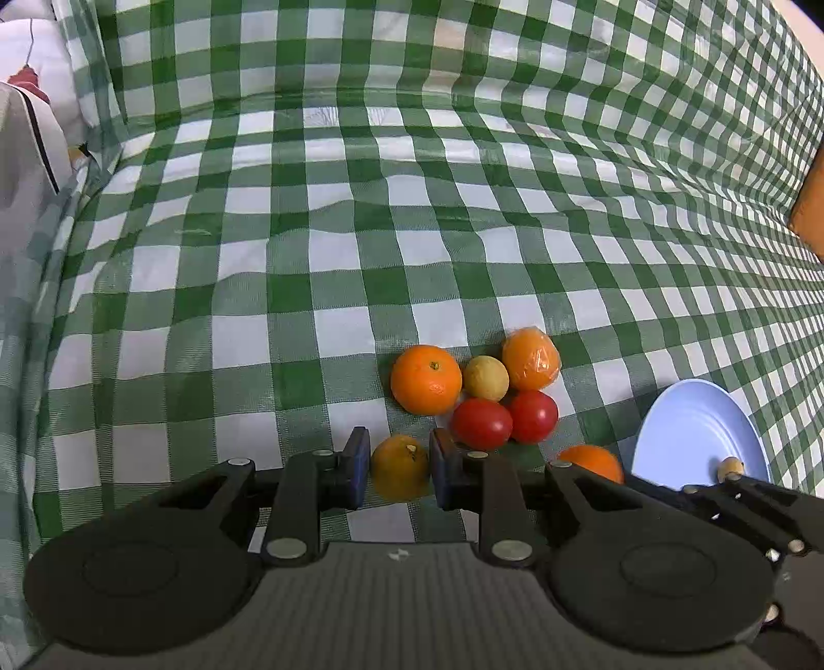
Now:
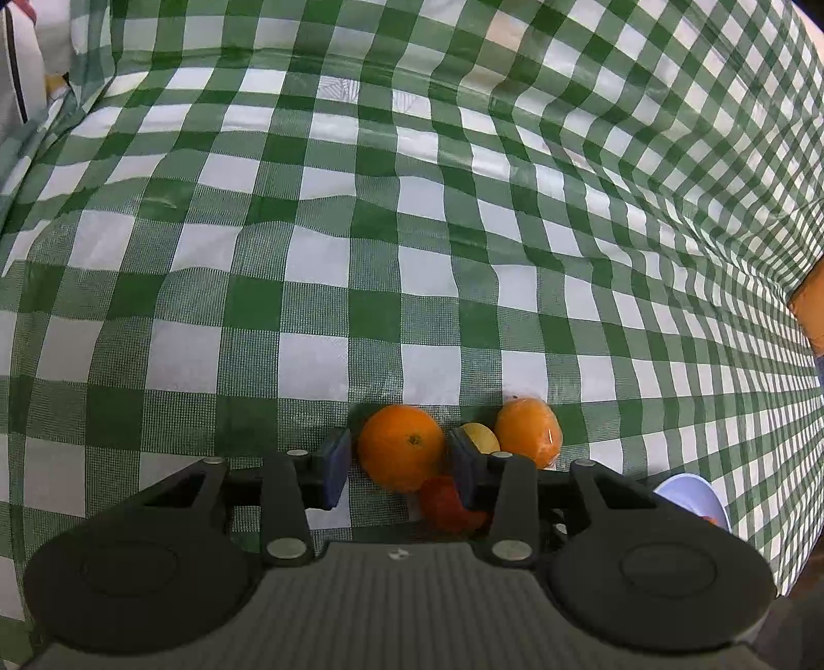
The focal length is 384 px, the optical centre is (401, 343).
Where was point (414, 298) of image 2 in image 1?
[415, 268]
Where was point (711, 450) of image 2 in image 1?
[722, 363]
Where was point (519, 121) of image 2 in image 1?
[482, 109]
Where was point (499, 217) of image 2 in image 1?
[476, 193]
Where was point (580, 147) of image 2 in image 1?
[542, 119]
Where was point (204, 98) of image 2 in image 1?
[211, 145]
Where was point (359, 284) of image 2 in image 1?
[369, 265]
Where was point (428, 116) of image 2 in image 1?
[400, 123]
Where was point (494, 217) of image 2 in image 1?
[472, 194]
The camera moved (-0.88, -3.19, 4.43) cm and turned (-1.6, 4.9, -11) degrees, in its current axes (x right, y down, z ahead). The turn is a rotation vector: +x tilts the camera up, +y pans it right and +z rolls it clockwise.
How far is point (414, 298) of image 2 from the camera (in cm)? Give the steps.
Match in image 1: (415, 268)
Lens distortion: small
Without the rotation = (415, 268) rotated by (1.6, -4.9, 11) degrees = (397, 258)
Shift in y = 258 − 298 = -40 px
Pixels from centre = 258 − 343 = -85 px
Depth = (focal length × move down − pixels from centre × move ahead) / shift = (384 × (-3.19) − (-85) × 4.43) / (-40) = (-1224.96 − (-376.55)) / (-40) = -848.41 / (-40) = 21.2 cm
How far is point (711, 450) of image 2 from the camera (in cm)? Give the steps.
Match in image 1: (722, 363)
Lens distortion: too large to triangulate
Estimated depth ≈ 26.9 cm
